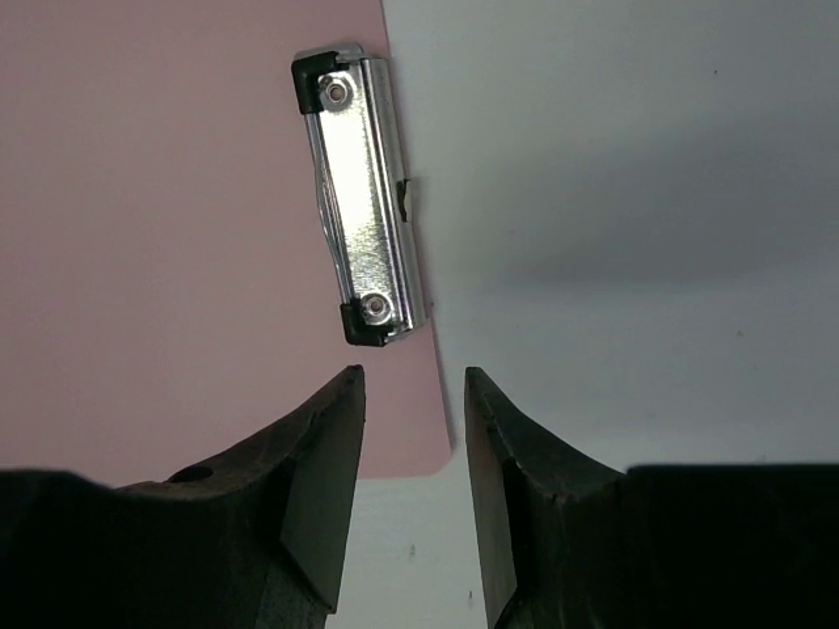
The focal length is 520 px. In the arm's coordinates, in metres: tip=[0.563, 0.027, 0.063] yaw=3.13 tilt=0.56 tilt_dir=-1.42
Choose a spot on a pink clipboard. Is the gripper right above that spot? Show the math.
Pink clipboard: pixel (172, 236)
Spot straight below the gripper: (428, 325)
Error right in the image ≈ -0.092 m
Error up in the image ≈ 0.032 m
Image right, in the arm's axes = (cos(yaw), sin(yaw)) = (cos(3.13), sin(3.13)) = (-1.000, 0.012)
Image up, in the arm's axes = (-sin(yaw), cos(yaw)) = (-0.012, -1.000)
Move = error right × image right + error up × image up = -0.092 × (-1.000, 0.012) + 0.032 × (-0.012, -1.000) = (0.092, -0.033) m
New position = tip + move = (0.563, 0.027) + (0.092, -0.033) = (0.655, -0.006) m
Length of the move = √(0.092² + (-0.033)²) = 0.098 m
Lined up (within 0.02 m)? 0.098 ≥ 0.02, so no
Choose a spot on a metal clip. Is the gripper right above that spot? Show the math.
Metal clip: pixel (361, 197)
Spot straight below the gripper: (428, 325)
Error right in the image ≈ -0.021 m
Error up in the image ≈ 0.048 m
Image right, in the arm's axes = (cos(yaw), sin(yaw)) = (cos(3.13), sin(3.13)) = (-1.000, 0.012)
Image up, in the arm's axes = (-sin(yaw), cos(yaw)) = (-0.012, -1.000)
Move = error right × image right + error up × image up = -0.021 × (-1.000, 0.012) + 0.048 × (-0.012, -1.000) = (0.020, -0.048) m
New position = tip + move = (0.563, 0.027) + (0.020, -0.048) = (0.583, -0.021) m
Length of the move = √(0.020² + (-0.048)²) = 0.052 m
Lined up (within 0.02 m)? 0.052 ≥ 0.02, so no
